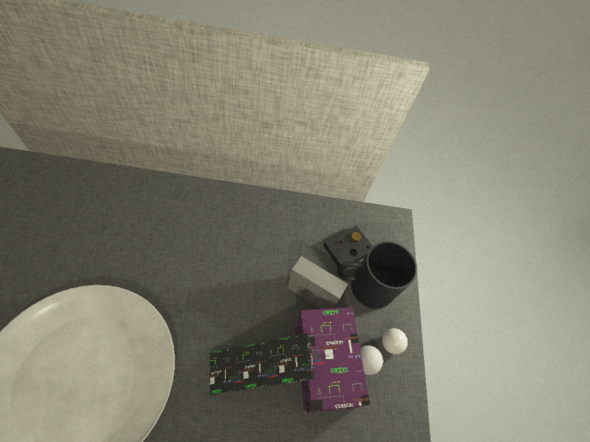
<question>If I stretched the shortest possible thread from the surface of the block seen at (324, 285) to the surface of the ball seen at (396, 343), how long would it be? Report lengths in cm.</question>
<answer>9</answer>
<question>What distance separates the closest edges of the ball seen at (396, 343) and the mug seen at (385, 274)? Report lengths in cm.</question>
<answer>4</answer>
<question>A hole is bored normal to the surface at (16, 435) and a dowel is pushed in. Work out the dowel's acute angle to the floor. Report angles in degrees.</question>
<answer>73</answer>
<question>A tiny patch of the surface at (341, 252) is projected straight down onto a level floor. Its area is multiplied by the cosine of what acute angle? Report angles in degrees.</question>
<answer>0</answer>
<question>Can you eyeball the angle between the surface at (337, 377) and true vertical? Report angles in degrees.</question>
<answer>90</answer>
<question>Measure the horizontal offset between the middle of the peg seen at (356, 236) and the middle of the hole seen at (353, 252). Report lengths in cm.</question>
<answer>3</answer>
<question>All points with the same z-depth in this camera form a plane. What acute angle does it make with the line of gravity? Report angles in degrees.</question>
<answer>59</answer>
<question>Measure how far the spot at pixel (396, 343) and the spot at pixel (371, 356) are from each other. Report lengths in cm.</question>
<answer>5</answer>
